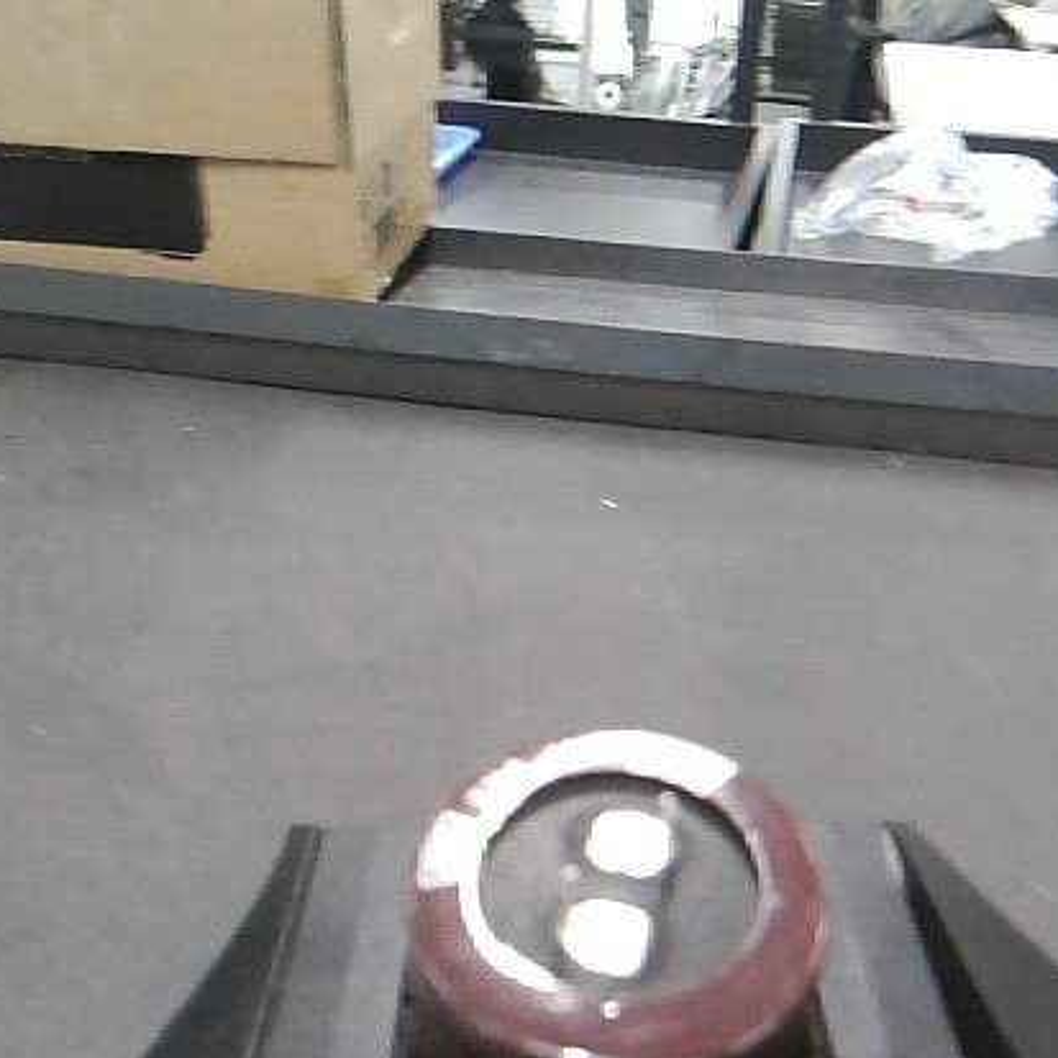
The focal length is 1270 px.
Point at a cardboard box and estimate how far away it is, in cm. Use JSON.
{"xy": [90, 131], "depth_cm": 89.9}
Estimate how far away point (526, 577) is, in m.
0.760
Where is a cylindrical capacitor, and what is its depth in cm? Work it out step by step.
Position in the image: (618, 931)
Endpoints: (413, 979), (815, 979)
Apparent size = 815 - 413 = 402 px
Physical size ≈ 2.8 cm
Distance = focal length * physical size / apparent size = 1270 * 2.8 / 402 = 8.8 cm
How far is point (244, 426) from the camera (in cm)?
90.4
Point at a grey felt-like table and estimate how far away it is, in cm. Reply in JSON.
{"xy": [167, 590], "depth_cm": 73.5}
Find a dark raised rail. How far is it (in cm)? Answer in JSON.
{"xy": [805, 385], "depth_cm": 88.3}
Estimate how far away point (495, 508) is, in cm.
82.4
